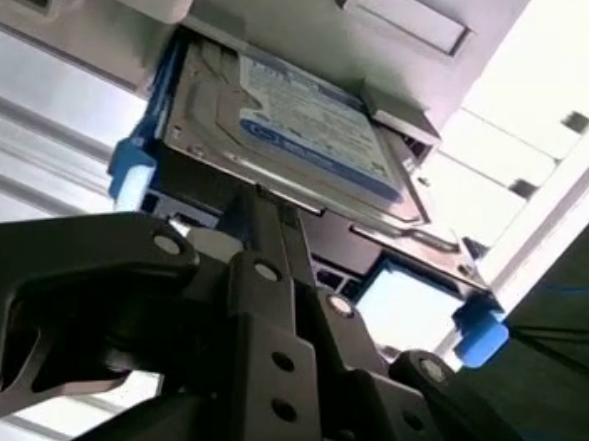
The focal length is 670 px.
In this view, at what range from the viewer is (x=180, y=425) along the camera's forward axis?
0.268 feet

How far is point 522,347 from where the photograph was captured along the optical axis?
4.650 ft

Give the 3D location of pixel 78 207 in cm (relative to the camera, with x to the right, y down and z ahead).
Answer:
(-11.4, -0.7, 34.0)

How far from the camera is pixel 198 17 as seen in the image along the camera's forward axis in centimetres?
26.4

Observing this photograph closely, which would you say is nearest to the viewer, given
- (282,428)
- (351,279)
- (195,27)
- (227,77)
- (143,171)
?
(282,428)

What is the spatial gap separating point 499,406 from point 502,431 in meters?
1.487

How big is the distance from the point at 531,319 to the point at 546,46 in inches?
45.65

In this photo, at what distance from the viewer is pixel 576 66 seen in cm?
32.9

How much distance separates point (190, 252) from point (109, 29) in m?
0.213

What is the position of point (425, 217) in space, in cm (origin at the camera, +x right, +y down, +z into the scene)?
(4.0, -0.1, 21.6)

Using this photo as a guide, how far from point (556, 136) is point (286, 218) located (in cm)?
23.4

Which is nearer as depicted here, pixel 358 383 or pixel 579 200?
pixel 358 383

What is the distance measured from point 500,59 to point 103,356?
0.270 m

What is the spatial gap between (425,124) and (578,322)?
4.034 feet

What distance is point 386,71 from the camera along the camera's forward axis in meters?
0.314

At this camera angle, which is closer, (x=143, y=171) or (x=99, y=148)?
(x=143, y=171)

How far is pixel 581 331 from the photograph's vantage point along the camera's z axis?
1405 millimetres

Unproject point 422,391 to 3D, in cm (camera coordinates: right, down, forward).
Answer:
(2.2, 3.0, 11.6)

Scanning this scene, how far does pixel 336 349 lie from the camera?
0.112 m

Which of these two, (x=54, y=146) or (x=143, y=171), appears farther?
(x=54, y=146)

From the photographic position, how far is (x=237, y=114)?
0.681 ft

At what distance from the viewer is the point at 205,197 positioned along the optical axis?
0.175 metres

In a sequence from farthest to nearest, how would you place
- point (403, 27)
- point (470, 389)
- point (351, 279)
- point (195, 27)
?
point (403, 27) → point (195, 27) → point (351, 279) → point (470, 389)
